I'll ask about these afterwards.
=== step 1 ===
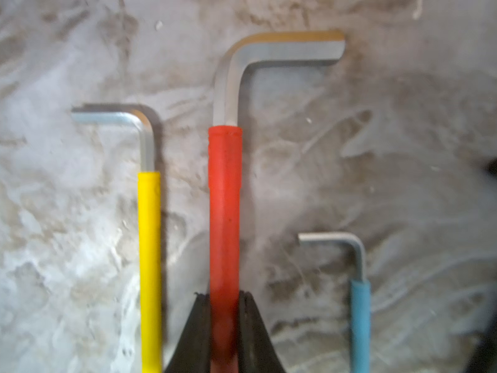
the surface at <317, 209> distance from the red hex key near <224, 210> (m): 0.045
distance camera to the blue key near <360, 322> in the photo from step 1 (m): 0.100
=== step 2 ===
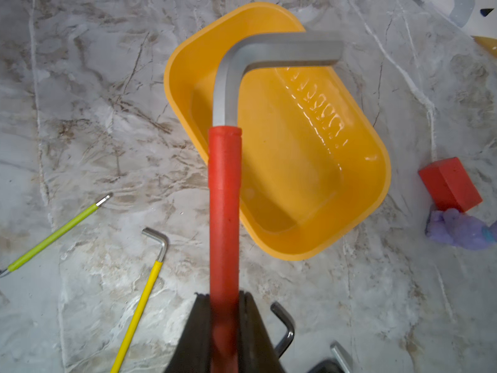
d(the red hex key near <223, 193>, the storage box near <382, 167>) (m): 0.207
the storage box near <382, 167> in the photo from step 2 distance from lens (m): 0.227
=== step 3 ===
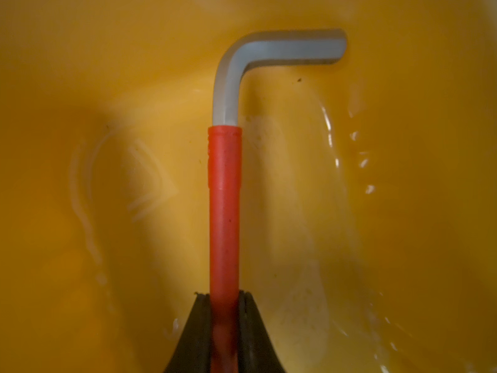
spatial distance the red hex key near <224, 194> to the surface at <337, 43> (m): 0.065
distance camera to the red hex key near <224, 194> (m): 0.073
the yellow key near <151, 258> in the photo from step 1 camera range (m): 0.089
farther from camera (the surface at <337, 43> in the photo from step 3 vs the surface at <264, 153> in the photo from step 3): surface at <264, 153> in the photo from step 3
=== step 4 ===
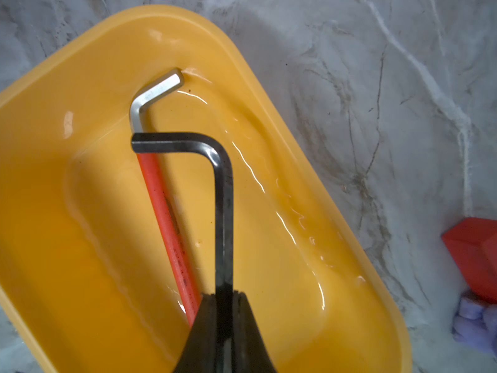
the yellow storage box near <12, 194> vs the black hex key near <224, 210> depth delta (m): 0.026
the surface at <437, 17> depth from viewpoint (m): 0.190
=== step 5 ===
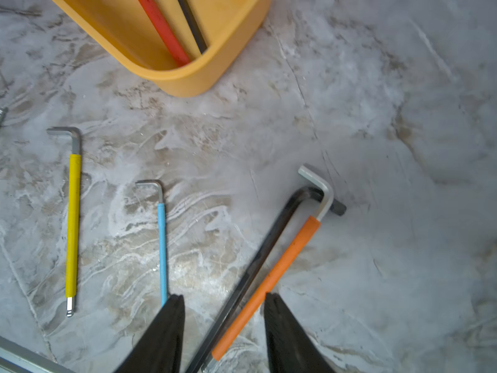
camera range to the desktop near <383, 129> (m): 0.213
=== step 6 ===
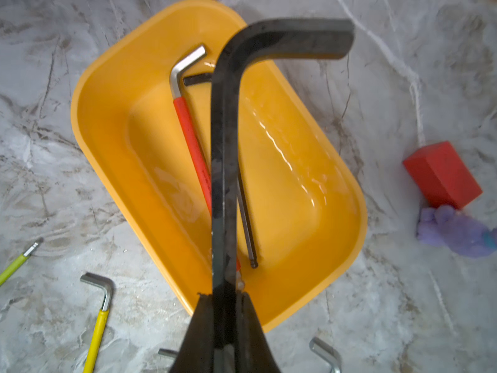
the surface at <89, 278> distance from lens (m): 0.207
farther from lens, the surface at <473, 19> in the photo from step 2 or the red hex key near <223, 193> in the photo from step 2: surface at <473, 19> in the photo from step 2
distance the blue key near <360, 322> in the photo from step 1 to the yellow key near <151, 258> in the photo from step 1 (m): 0.097
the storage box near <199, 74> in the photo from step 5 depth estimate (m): 0.153
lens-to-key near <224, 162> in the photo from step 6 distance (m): 0.074
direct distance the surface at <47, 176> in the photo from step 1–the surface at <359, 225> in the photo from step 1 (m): 0.146
